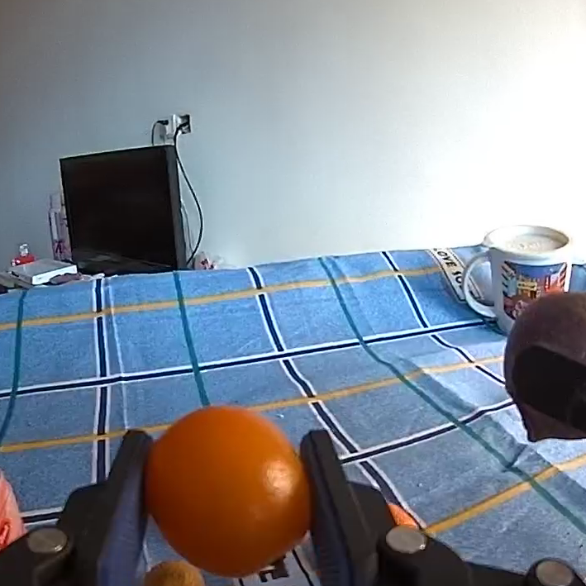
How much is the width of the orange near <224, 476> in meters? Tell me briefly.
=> 0.033 metres wide.
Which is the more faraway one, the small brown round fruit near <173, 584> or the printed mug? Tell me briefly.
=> The printed mug is further away.
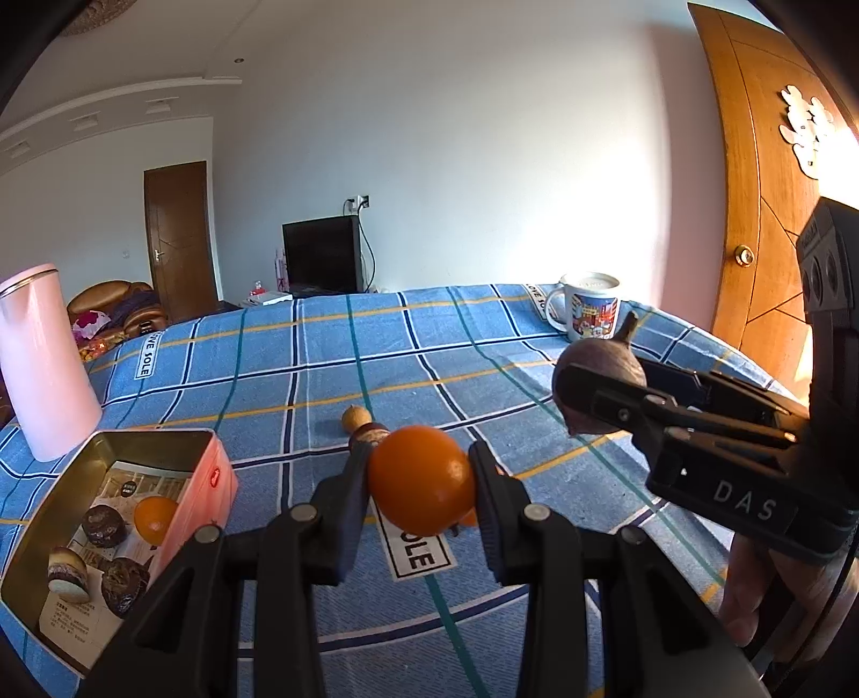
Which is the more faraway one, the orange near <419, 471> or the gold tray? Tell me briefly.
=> The gold tray is further away.
